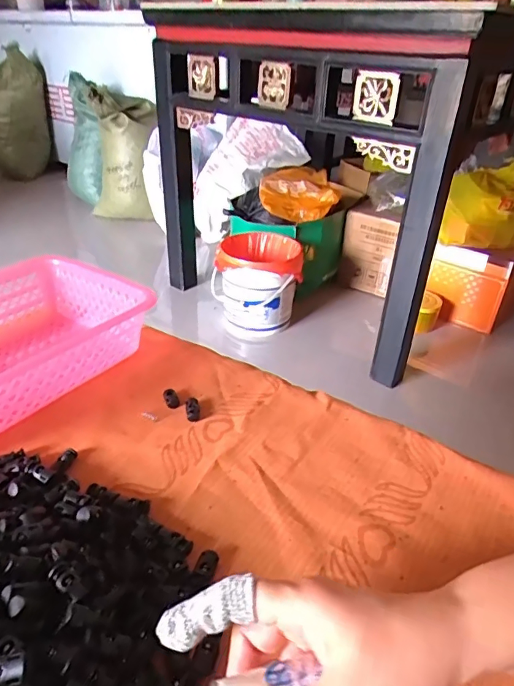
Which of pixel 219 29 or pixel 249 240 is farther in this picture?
pixel 249 240

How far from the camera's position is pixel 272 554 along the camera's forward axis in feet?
1.172

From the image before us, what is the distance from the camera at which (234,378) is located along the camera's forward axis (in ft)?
1.764

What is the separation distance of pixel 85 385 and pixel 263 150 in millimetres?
1766

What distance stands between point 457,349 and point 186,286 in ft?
3.299

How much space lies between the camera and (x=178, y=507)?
15.48 inches

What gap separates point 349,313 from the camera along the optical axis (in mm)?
1743

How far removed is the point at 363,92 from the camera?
1.073m

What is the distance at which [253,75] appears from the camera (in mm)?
1188

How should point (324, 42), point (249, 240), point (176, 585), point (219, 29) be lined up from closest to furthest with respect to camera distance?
point (176, 585), point (324, 42), point (219, 29), point (249, 240)

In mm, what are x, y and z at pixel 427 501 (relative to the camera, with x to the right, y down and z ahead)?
(145, 134, 405)

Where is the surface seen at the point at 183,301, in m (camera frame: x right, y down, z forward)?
(-0.263, -0.149, 1.716)

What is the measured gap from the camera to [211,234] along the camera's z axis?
2.190m

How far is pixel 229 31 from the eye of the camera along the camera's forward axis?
122.6cm

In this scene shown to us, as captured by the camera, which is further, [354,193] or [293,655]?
[354,193]

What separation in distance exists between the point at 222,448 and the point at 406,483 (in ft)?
0.552

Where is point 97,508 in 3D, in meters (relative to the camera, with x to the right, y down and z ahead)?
(-0.122, 0.126, 0.365)

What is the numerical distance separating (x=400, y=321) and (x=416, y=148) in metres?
0.490

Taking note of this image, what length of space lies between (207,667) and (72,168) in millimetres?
2662

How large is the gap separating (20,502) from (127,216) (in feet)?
7.170

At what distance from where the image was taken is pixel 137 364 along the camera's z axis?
56.3cm

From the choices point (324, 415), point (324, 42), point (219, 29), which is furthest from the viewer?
point (219, 29)
